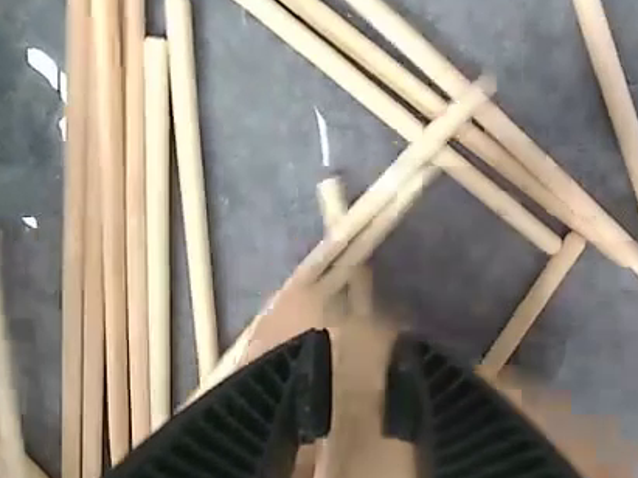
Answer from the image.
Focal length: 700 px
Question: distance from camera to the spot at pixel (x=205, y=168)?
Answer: 18.5 centimeters

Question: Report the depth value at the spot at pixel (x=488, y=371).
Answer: 19.6 centimeters

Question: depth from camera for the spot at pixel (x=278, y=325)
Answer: 19.1 centimeters

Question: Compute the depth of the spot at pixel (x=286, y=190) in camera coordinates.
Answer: 18.5 centimeters

